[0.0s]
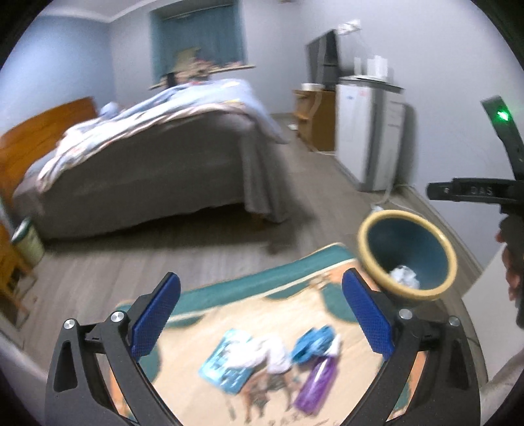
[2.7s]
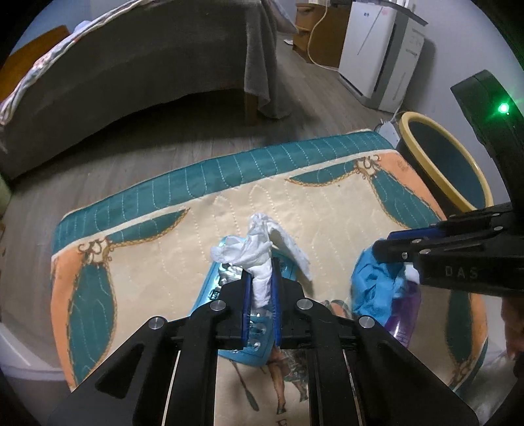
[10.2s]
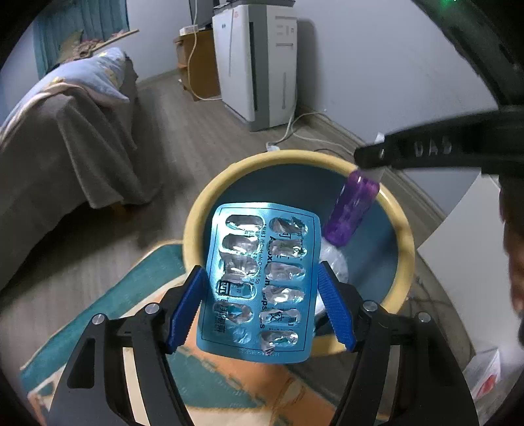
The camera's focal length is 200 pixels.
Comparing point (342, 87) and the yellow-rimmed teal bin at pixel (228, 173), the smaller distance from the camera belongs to the yellow-rimmed teal bin at pixel (228, 173).
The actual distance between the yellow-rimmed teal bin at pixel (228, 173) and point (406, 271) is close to 24.0 cm.
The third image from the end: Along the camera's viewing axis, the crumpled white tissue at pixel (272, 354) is 24.2 cm out.
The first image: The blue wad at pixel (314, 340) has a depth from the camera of 23.9 cm.
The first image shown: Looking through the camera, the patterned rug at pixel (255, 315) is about 31.0 cm away.
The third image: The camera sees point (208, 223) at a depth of 22.2 cm.
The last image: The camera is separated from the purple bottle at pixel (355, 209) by 16.1 cm.
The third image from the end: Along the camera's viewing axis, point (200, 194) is 70.5 cm out.
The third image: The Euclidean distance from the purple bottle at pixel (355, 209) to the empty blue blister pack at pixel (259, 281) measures 10.6 cm.
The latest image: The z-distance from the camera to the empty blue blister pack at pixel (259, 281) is 10.7 cm.
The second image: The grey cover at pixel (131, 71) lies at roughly 37.5 cm from the camera.
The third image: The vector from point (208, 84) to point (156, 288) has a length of 132.9 cm.
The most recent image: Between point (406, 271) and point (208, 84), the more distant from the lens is point (208, 84).
